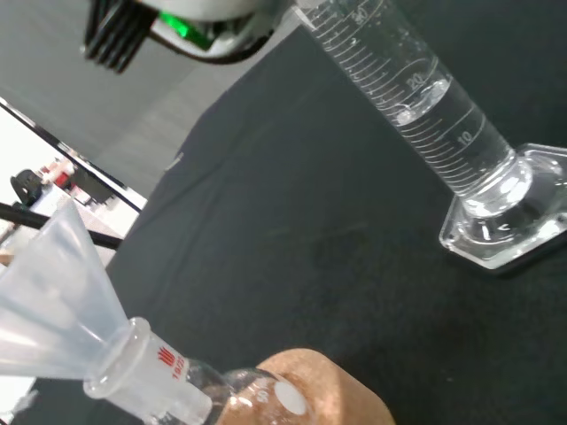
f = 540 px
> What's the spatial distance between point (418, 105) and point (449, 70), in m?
about 0.173 m
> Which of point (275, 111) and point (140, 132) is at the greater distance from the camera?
point (140, 132)
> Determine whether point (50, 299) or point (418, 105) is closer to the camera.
point (50, 299)
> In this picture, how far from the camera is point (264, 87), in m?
about 0.730 m
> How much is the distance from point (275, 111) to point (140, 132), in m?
about 1.458 m
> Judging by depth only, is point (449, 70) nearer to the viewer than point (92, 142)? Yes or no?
yes
